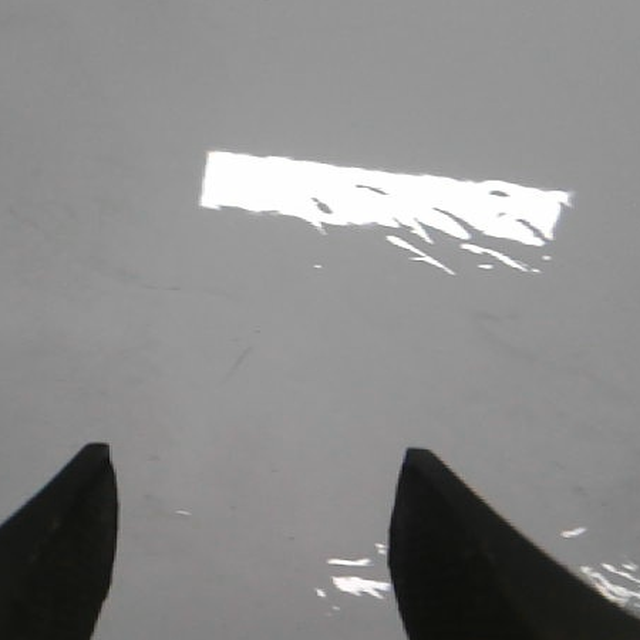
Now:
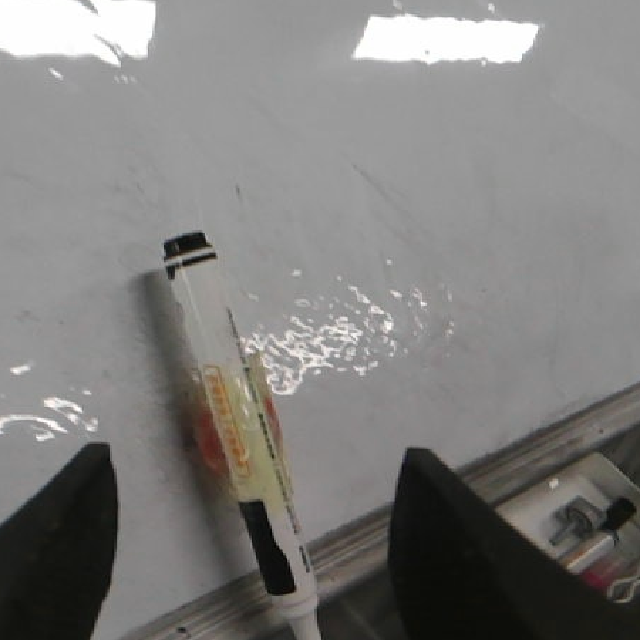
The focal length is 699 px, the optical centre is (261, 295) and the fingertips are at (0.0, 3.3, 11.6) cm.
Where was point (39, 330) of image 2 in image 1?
[586, 505]
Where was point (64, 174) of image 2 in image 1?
[625, 381]
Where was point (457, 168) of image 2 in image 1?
out of view
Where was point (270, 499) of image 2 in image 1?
out of view
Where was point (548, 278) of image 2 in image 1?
out of view
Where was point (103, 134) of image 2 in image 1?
out of view
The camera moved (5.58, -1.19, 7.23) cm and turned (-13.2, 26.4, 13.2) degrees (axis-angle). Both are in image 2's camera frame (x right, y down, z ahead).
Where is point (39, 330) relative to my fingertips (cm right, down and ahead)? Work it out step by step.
Same point in image 1: (586, 505)
Lens distortion: small
With the camera's turn undone = (586, 505) rotated by (13.2, -26.4, -13.2) degrees = (256, 291)
Parallax in x = 256 - 39 = 217 px
Pixels from centre = 256 - 261 = -5 px
Depth = (focal length * move right - pixels from centre * move ahead) / parallax = (699 * 5.58 - (-5) * 7.23) / 217 = (3900.42 - (-36.15)) / 217 = 3936.57 / 217 = 18.1 cm
Right of the camera = (x - centre x) * depth / focal length = (39 - 261) * 18.1 / 699 = -5.7 cm
Down from the camera = (y - centre y) * depth / focal length = (330 - 295) * 18.1 / 699 = 0.9 cm
From the fingertips = (right, down, depth) - fingertips = (-5.7, 0.9, 18.1) - (0.0, 3.3, 11.6) = (-5.7, -2.4, 6.5) cm
Between the fingers? no
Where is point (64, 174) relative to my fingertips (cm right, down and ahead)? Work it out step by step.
Same point in image 1: (625, 381)
Lens distortion: small
With the camera's turn undone = (625, 381) rotated by (13.2, -26.4, -13.2) degrees = (268, 176)
Parallax in x = 268 - 64 = 204 px
Pixels from centre = 268 - 261 = 7 px
Depth = (focal length * move right - pixels from centre * move ahead) / parallax = (699 * 5.58 - 7 * 7.23) / 204 = (3900.42 - 50.61) / 204 = 3849.81 / 204 = 18.9 cm
Right of the camera = (x - centre x) * depth / focal length = (64 - 261) * 18.9 / 699 = -5.3 cm
Down from the camera = (y - centre y) * depth / focal length = (174 - 295) * 18.9 / 699 = -3.3 cm
From the fingertips = (right, down, depth) - fingertips = (-5.3, -3.3, 18.9) - (0.0, 3.3, 11.6) = (-5.3, -6.6, 7.3) cm
Between the fingers? no
